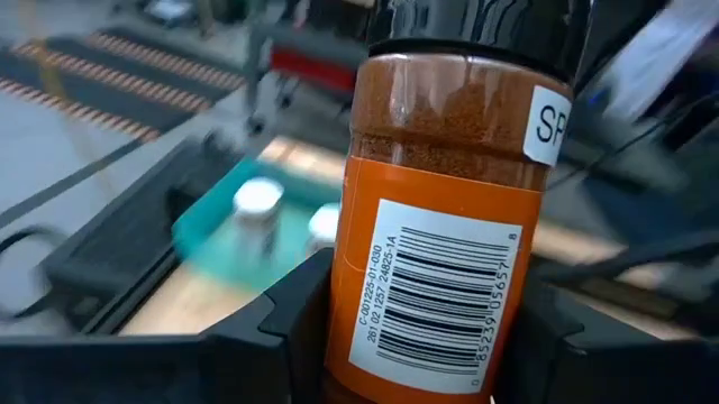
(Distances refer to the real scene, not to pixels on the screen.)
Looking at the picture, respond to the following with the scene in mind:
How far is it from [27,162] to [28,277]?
0.820 metres

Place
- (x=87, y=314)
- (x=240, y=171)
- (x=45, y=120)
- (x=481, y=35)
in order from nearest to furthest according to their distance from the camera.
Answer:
(x=481, y=35)
(x=240, y=171)
(x=87, y=314)
(x=45, y=120)

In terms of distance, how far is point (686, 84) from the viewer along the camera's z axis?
324.1 centimetres

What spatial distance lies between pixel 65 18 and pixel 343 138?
2807 mm

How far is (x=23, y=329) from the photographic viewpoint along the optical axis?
42.22 inches

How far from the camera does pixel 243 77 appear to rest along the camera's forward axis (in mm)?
3088

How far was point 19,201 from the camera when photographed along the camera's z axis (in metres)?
1.505

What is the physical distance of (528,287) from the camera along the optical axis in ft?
0.250

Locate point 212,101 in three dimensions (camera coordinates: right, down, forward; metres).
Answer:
(-1.081, -0.752, 2.619)

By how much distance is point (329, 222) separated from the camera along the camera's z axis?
0.383 meters

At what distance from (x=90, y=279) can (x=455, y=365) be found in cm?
81.7

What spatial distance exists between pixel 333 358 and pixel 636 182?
3.457ft

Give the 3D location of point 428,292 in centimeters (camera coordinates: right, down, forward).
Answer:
(1.2, 1.6, 6.6)

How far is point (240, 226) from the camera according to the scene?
400 millimetres

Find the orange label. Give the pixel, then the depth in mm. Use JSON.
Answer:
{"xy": [387, 336], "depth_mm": 68}

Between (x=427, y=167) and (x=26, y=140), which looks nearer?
(x=427, y=167)

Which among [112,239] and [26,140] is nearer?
[112,239]

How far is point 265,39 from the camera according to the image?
204.2cm
